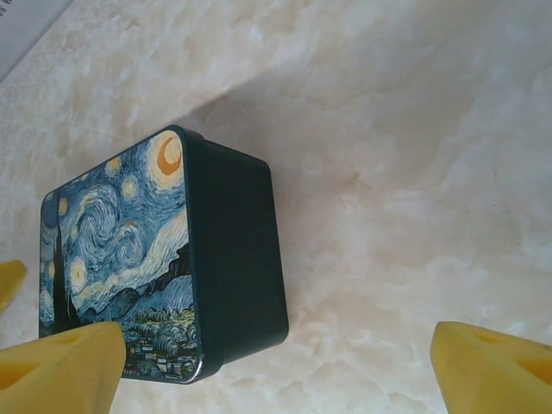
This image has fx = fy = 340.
The box is roughly 129 millimetres across.
In camera coordinates, the box has a depth of 177 millimetres.
